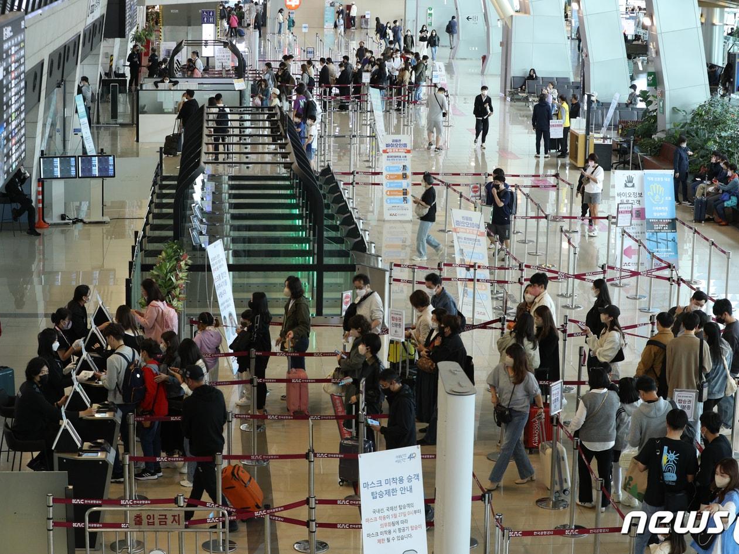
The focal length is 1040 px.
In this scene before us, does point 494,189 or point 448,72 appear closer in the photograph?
point 494,189

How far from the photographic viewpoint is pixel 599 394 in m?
8.29

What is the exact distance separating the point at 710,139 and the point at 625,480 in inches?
633

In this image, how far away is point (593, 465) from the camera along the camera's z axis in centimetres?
949

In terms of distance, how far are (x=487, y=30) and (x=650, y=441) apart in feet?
120

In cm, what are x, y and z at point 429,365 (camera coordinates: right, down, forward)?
(55, 82, 959)

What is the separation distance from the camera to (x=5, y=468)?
960cm

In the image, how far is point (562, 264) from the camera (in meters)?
16.6

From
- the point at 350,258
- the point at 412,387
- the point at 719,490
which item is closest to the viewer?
the point at 719,490

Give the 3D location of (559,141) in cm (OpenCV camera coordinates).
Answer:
(480, -342, 2612)

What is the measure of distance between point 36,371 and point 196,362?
4.49ft

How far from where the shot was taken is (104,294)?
1504cm

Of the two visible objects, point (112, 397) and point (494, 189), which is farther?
point (494, 189)

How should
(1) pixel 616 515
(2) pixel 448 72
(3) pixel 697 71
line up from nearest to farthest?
(1) pixel 616 515 < (3) pixel 697 71 < (2) pixel 448 72

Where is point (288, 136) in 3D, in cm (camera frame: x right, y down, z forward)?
(-154, -269, 1986)

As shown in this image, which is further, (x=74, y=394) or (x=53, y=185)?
(x=53, y=185)

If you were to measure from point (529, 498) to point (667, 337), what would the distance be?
6.48 ft

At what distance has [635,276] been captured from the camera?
15.5 meters

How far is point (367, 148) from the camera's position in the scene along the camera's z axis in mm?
26503

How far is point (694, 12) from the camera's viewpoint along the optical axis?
25.7 m

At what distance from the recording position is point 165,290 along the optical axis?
12.0m

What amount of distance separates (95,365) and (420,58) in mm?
32384

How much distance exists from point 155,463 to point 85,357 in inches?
47.7
